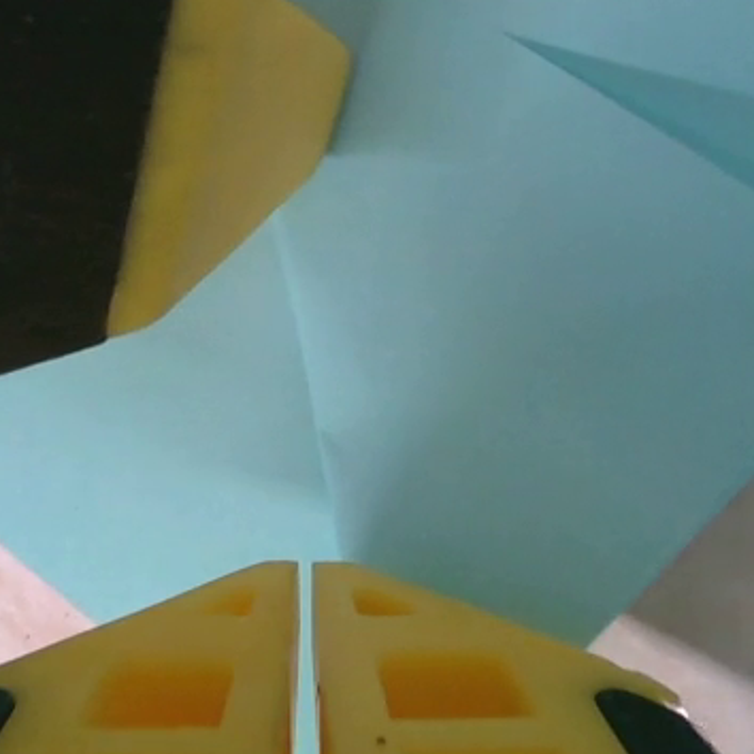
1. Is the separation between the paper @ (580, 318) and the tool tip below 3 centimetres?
No.
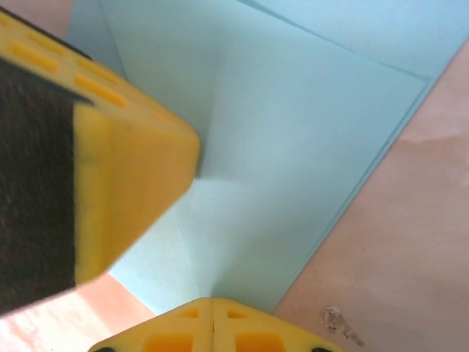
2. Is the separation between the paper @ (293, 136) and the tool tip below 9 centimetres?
Yes.
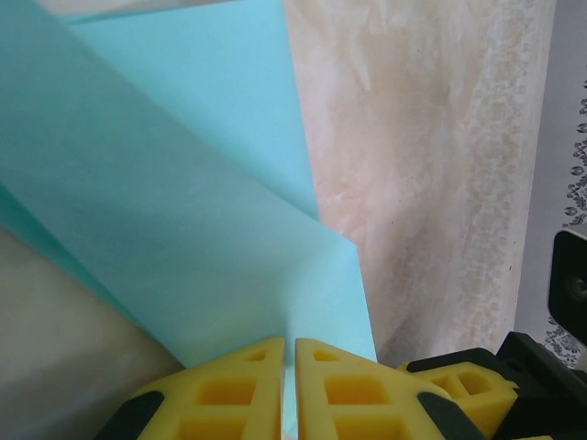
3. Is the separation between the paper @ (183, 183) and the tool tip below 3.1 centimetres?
No.
